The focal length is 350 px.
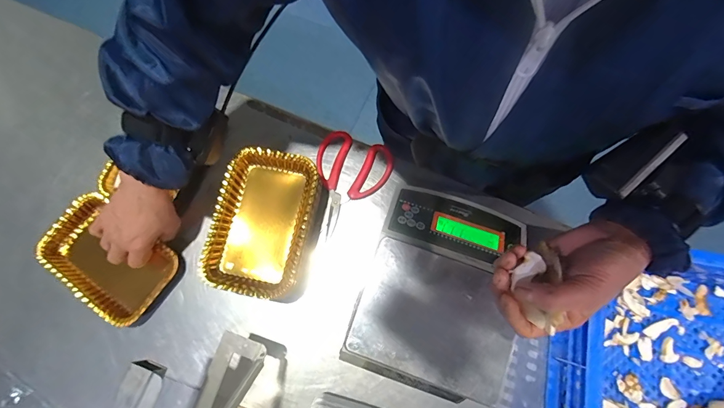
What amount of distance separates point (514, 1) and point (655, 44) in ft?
0.255

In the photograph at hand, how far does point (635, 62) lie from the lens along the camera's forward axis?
19.9 cm

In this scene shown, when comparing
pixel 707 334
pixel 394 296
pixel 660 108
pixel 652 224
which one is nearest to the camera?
pixel 660 108

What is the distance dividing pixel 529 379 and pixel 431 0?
0.478 m

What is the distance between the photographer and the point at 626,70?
20.5cm

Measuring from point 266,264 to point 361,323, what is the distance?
0.516 feet

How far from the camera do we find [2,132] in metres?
0.587

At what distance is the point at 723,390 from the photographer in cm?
44.6

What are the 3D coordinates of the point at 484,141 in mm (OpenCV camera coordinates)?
(105, -54, 305)

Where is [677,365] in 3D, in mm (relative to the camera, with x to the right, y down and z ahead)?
(417, 213, 468)

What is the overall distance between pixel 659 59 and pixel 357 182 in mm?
392

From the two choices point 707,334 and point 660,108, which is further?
point 707,334

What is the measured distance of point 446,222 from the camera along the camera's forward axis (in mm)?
480

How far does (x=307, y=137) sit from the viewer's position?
580 mm

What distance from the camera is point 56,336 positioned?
20.02 inches

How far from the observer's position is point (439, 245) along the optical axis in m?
0.454

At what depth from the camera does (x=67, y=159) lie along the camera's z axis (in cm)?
58.4

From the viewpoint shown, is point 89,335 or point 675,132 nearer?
point 675,132

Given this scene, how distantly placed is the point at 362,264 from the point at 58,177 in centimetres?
51.3

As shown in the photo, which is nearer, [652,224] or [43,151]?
[652,224]

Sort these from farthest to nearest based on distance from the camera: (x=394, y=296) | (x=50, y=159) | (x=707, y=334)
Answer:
(x=50, y=159) → (x=707, y=334) → (x=394, y=296)

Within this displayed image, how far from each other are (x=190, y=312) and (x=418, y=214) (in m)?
0.353

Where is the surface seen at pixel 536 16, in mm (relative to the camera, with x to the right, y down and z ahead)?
(93, -100, 189)
